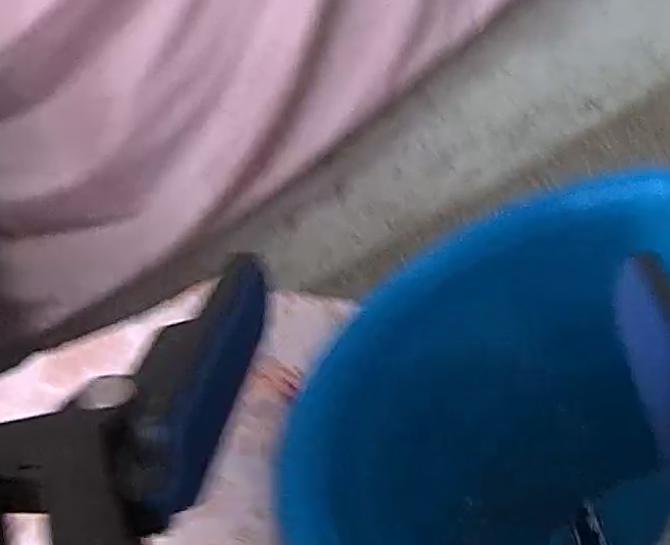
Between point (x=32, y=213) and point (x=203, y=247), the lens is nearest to point (x=32, y=213).
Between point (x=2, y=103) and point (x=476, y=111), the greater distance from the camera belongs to point (x=476, y=111).
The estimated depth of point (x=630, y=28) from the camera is 1.13m.
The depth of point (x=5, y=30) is 0.93m.
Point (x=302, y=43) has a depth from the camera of 0.99m.
